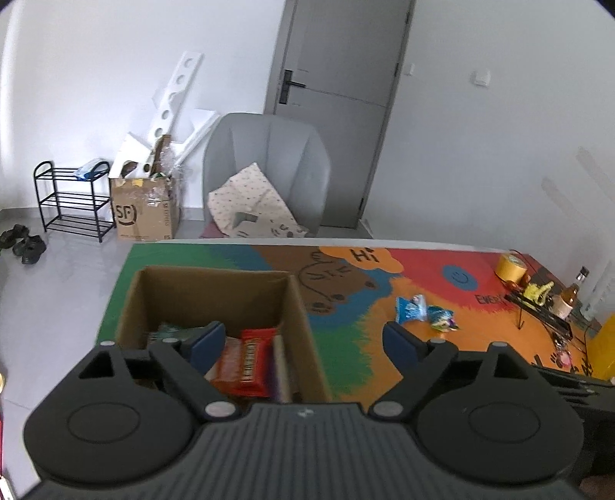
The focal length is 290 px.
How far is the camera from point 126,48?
1138mm

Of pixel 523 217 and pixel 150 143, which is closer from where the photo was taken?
pixel 523 217

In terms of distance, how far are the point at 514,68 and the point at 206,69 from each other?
1.655 m

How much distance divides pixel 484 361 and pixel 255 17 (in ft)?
6.365

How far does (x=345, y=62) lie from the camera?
1544 mm

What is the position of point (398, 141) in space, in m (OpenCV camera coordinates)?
(0.624, -0.775, 1.726)

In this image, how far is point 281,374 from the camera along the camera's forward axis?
0.769ft

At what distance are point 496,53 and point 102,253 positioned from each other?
239.2 cm

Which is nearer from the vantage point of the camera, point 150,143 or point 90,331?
point 90,331

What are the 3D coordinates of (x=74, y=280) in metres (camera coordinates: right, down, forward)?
(-1.277, 0.122, 1.206)

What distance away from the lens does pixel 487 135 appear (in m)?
1.010

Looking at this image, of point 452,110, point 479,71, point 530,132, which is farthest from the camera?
point 452,110

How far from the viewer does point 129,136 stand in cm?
127.3

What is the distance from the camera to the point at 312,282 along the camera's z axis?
0.448 metres

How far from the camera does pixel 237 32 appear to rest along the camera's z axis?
129.5 cm

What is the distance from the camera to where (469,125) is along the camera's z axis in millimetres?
1107

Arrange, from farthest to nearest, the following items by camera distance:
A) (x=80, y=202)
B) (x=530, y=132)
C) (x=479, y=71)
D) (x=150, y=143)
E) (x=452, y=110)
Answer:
1. (x=80, y=202)
2. (x=150, y=143)
3. (x=452, y=110)
4. (x=479, y=71)
5. (x=530, y=132)

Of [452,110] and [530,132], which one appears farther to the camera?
[452,110]

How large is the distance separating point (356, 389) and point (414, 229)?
144.2 centimetres

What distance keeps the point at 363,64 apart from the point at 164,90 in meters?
1.279

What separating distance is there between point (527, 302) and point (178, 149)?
5.846 ft

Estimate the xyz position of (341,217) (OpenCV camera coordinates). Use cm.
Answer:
(29.1, -31.8, 221.8)

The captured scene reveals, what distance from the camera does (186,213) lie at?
182.7cm
